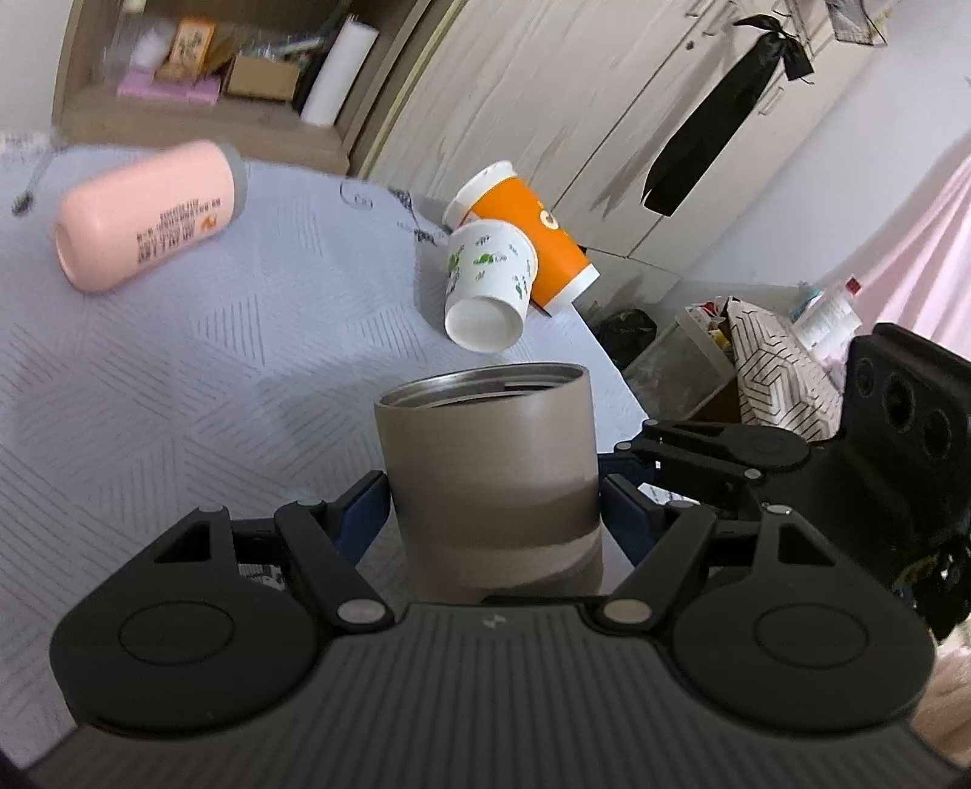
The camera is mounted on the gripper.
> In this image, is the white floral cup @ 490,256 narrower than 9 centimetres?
yes
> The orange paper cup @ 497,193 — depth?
That's 36.9 centimetres.
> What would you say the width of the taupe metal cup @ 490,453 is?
roughly 6.0 centimetres
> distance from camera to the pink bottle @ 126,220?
It's about 15.6 centimetres away.
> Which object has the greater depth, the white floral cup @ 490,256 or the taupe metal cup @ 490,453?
The white floral cup is further.
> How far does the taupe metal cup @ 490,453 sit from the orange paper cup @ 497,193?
Straight line: 31.1 centimetres.
